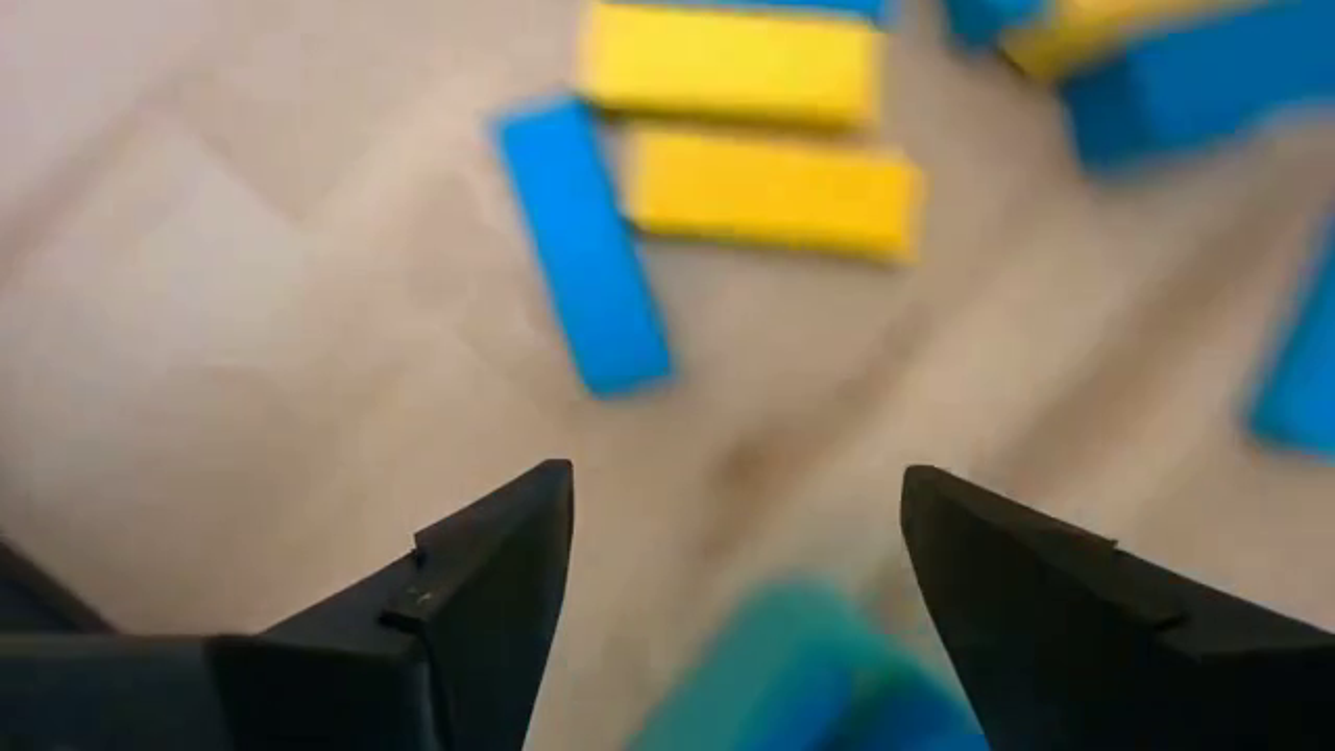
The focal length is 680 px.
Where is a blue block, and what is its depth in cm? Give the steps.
Pixel: (605, 305)
Opposite edges: (538, 107), (632, 391)
Apparent size = sqrt((632 - 538)**2 + (391 - 107)**2) = 299 px
True size ~ 7.7 cm
Distance from the camera = focal length * true size / apparent size = 680 * 7.7 / 299 = 17.5 cm
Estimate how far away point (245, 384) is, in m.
0.190
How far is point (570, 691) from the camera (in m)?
0.203
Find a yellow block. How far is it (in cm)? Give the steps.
Pixel: (678, 61)
Opposite edges: (582, 52), (877, 77)
Apparent size = sqrt((877 - 582)**2 + (77 - 52)**2) = 296 px
True size ~ 7.7 cm
Distance from the camera = focal length * true size / apparent size = 680 * 7.7 / 296 = 17.7 cm
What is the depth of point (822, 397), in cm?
19.8
